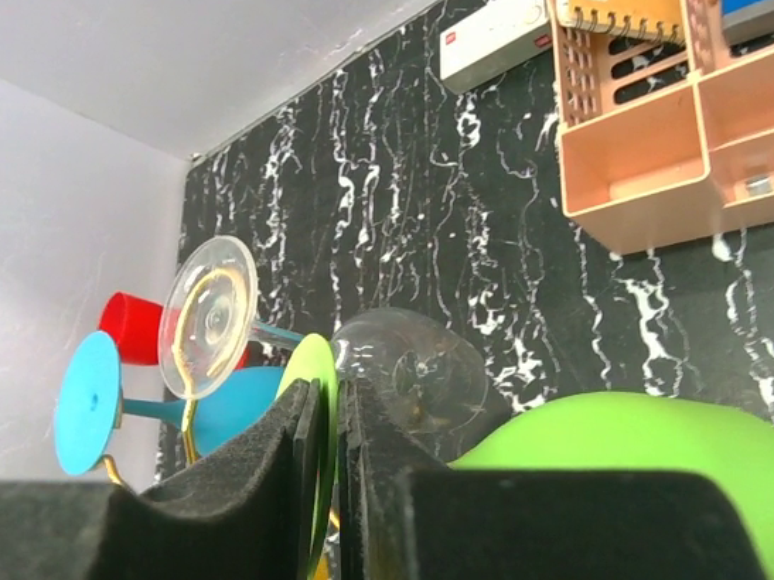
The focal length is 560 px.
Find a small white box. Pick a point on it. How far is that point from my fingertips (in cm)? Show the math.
Where the fingertips would meet: pixel (327, 389), depth ≈ 14.9 cm
Small white box: pixel (508, 31), depth ≈ 49.4 cm
Forward = object depth − fingertip depth = 49.4 − 14.9 = 34.5 cm
Right of the fingertips ≈ 14.3 cm
Down from the fingertips ≈ -28.0 cm
Straight-line distance = √(forward² + right² + down²) = √(34.5² + 14.3² + (-28.0)²) = 46.7 cm
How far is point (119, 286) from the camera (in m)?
0.877
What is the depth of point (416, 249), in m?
0.561
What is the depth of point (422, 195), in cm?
57.0
